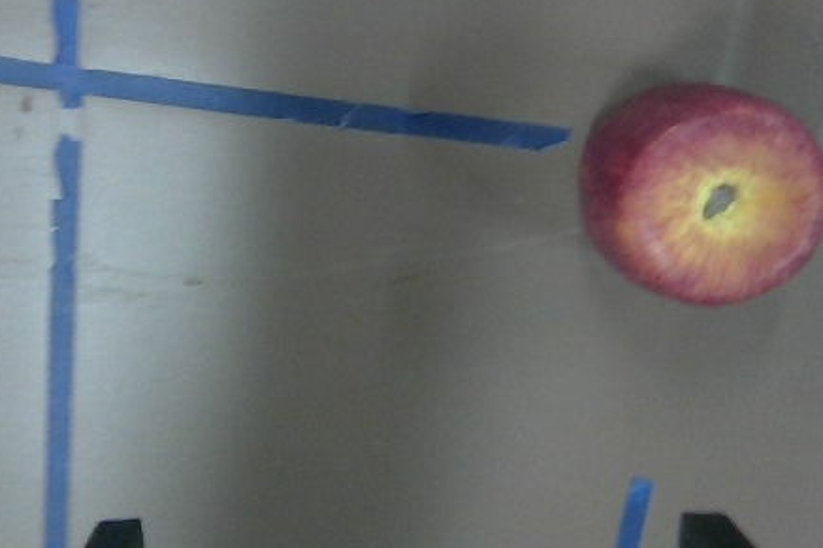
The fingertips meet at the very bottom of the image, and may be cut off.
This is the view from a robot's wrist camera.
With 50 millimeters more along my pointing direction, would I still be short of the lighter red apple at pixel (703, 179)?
yes

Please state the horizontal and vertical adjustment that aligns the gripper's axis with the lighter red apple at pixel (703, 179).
right: 98 millimeters, up: 57 millimeters

